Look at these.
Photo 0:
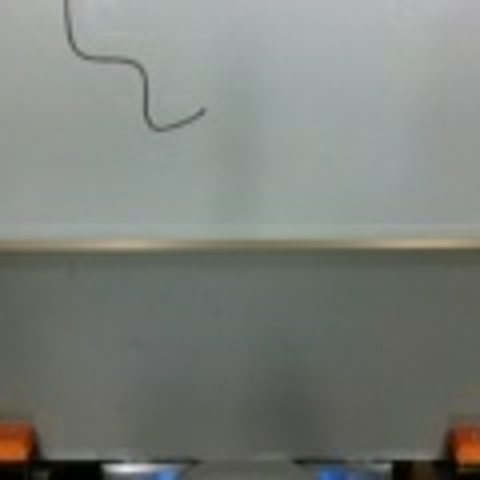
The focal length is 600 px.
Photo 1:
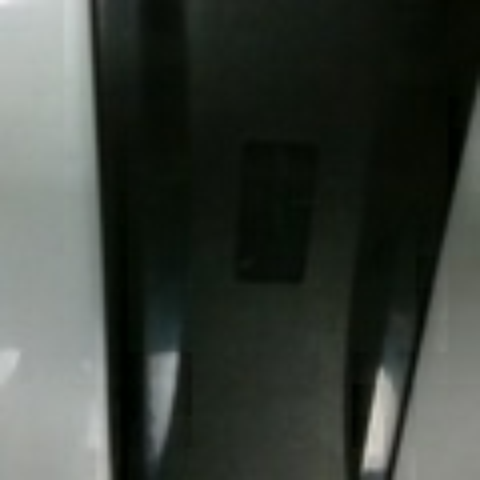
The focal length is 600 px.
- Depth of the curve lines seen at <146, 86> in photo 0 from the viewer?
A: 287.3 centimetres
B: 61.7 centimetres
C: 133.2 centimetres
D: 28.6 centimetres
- D: 28.6 centimetres
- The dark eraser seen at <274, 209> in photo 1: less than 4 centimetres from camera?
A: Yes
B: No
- B: No
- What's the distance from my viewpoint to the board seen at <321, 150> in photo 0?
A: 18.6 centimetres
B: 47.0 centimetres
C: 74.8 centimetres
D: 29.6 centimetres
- D: 29.6 centimetres
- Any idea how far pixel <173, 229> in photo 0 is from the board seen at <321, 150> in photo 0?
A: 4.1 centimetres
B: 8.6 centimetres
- B: 8.6 centimetres
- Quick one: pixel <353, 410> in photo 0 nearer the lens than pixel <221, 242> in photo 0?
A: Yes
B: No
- B: No
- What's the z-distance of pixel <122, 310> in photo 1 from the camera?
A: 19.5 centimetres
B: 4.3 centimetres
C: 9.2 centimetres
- C: 9.2 centimetres
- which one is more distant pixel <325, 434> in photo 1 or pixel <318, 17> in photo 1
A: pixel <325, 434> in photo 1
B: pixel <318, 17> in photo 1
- A: pixel <325, 434> in photo 1
